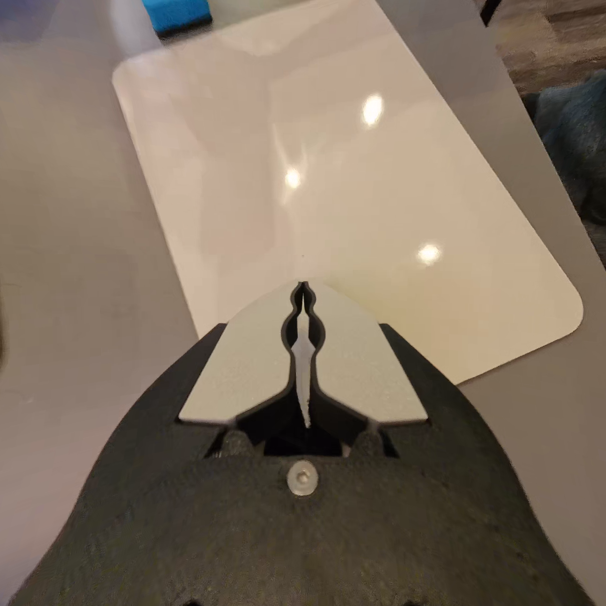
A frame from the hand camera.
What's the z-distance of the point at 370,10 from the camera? approx. 0.216 meters
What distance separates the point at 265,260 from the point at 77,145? approx. 0.173 meters
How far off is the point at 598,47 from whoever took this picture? approx. 1.195 meters
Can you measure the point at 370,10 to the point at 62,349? approx. 0.352 meters
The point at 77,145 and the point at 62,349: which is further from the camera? the point at 77,145
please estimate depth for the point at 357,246 approx. 0.171 meters
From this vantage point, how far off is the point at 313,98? approx. 0.197 meters
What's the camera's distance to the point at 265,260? approx. 0.170 meters
